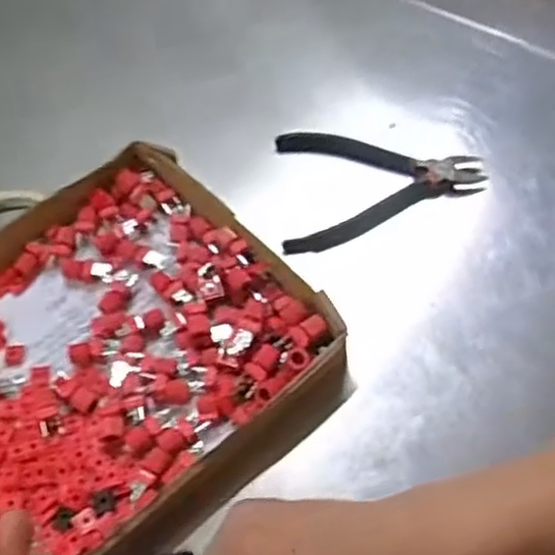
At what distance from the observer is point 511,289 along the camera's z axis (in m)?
0.47

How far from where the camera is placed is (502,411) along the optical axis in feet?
1.40

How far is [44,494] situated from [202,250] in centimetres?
19.3

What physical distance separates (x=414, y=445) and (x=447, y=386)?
4.4 cm

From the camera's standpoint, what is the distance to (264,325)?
443 millimetres

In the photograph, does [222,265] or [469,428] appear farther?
[222,265]

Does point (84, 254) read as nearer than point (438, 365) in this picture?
No

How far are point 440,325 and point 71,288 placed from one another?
257 millimetres

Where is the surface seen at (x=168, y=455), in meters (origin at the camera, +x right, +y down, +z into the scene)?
(-0.066, 0.108, 0.413)

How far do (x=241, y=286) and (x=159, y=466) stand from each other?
12.5 centimetres

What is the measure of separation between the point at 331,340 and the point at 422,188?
0.14 m

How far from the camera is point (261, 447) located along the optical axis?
41.5 centimetres

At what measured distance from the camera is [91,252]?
1.636ft

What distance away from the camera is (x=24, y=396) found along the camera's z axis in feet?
1.48

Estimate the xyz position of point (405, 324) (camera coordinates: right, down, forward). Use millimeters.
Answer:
(86, 33, 483)

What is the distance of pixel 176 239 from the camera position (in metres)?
0.50

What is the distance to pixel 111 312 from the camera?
47.5cm

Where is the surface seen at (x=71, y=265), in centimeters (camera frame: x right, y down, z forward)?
(-14.6, -0.8, 48.8)

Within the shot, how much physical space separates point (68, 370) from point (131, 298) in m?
0.07

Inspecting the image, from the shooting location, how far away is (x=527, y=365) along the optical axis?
1.439 feet
